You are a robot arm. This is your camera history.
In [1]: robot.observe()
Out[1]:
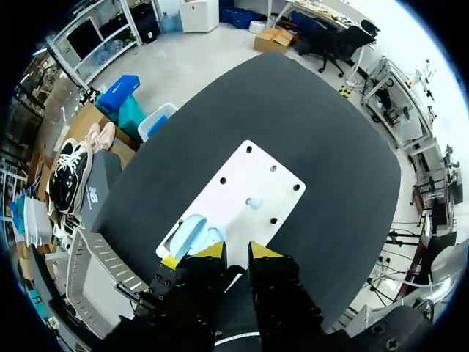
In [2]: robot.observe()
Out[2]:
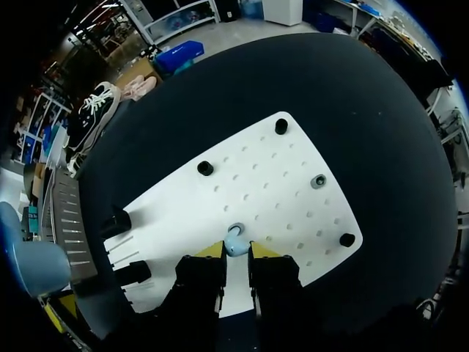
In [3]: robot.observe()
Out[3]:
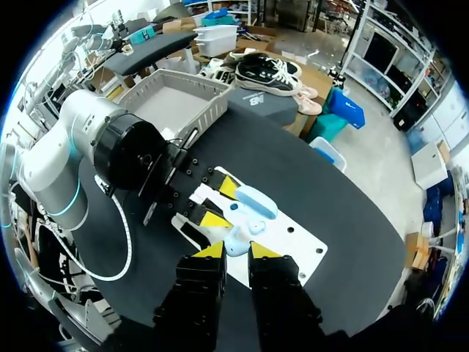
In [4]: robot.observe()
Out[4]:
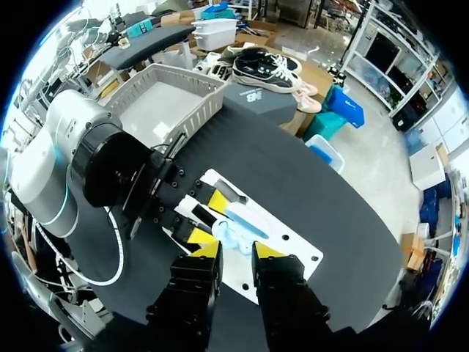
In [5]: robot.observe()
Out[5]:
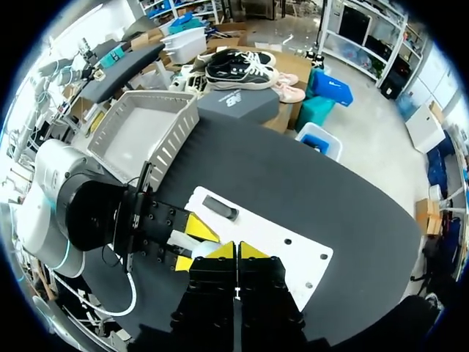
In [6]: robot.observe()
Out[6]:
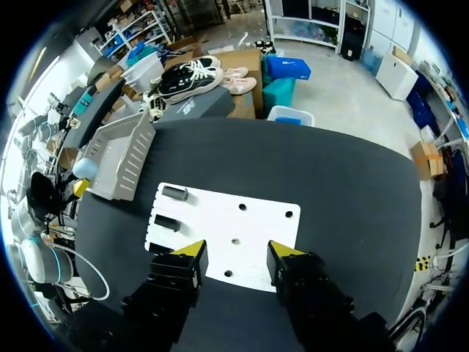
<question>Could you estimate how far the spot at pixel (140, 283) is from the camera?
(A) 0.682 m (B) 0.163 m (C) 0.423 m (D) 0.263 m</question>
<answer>(D)</answer>
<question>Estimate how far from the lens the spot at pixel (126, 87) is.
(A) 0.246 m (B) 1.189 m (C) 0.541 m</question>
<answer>(B)</answer>
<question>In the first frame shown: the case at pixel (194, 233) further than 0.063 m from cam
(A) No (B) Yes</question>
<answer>(B)</answer>
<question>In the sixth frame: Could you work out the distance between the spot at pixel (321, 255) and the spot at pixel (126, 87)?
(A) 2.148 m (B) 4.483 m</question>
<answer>(A)</answer>
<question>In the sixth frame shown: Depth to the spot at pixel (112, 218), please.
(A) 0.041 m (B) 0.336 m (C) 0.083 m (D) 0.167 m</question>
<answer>(B)</answer>
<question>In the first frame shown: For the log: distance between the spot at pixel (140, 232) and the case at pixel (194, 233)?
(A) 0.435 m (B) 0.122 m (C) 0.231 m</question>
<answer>(C)</answer>
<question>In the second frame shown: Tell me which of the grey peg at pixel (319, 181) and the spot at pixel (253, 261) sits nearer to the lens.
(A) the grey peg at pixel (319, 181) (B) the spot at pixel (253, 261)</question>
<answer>(B)</answer>
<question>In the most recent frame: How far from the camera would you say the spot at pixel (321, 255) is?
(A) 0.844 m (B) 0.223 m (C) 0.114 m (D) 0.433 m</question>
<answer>(B)</answer>
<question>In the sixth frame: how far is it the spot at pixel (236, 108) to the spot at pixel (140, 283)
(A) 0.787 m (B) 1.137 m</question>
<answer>(A)</answer>
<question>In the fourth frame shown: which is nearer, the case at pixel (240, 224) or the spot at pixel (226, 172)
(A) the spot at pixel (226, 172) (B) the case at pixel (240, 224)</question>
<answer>(B)</answer>
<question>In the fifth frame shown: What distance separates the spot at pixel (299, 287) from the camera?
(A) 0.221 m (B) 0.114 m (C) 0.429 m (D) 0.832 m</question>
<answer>(A)</answer>
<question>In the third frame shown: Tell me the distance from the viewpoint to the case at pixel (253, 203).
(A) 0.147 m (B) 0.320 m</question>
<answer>(A)</answer>
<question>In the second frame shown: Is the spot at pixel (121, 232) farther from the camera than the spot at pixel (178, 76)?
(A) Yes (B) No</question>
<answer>(B)</answer>
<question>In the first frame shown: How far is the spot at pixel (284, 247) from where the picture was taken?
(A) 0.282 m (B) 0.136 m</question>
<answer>(A)</answer>
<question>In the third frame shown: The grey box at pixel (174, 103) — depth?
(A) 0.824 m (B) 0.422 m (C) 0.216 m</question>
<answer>(B)</answer>
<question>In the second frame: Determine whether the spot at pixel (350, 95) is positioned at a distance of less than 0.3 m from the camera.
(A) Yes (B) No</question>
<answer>(A)</answer>
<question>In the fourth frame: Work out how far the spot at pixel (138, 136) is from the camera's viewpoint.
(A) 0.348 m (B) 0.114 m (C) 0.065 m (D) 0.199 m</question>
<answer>(A)</answer>
